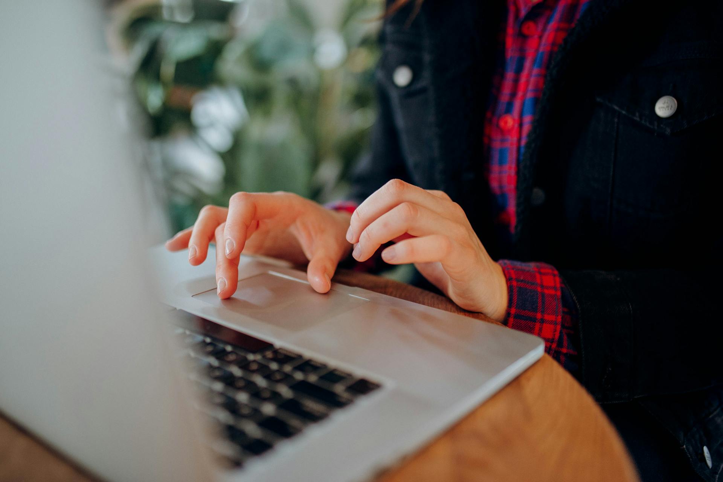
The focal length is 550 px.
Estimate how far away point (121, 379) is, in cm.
28.2
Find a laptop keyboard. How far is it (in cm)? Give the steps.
Position in the image: (262, 388)
Edges: (184, 355), (351, 404)
Size in pixels = √((351 - 184)² + (404 - 355)²) = 174 px
Physical size ≈ 10.8 cm
Distance from the camera = focal length · physical size / size in pixels = 550 · 10.8 / 174 = 34.1 cm
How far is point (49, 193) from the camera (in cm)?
28.1
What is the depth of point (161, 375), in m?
0.27
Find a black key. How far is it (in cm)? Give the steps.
Position in the image: (321, 394)
Edges: (293, 384), (349, 403)
Size in pixels = √((349 - 293)² + (403 - 384)²) = 59 px
Physical size ≈ 3.6 cm
Distance from the camera = focal length · physical size / size in pixels = 550 · 3.6 / 59 = 33.6 cm
